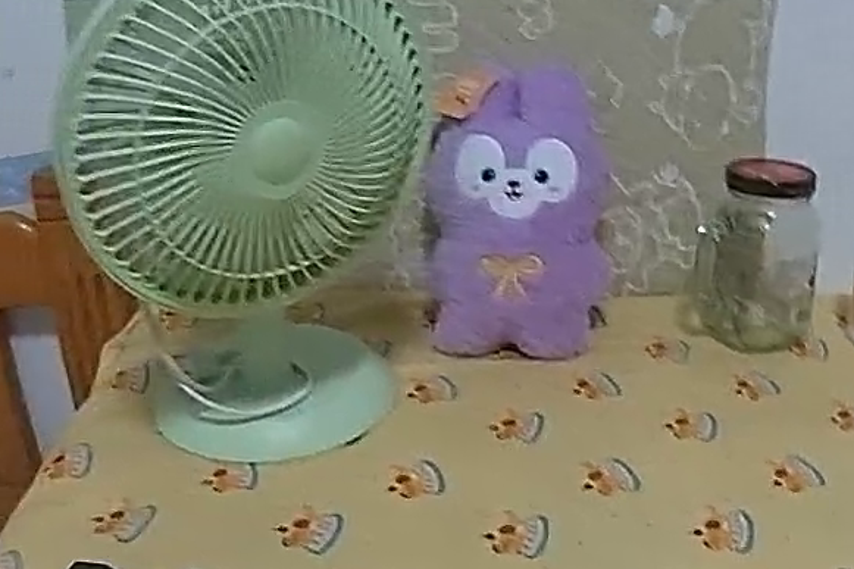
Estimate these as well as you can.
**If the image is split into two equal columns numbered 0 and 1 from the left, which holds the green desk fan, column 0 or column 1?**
column 0

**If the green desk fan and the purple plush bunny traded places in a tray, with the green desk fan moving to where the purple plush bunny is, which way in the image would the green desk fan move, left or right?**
right

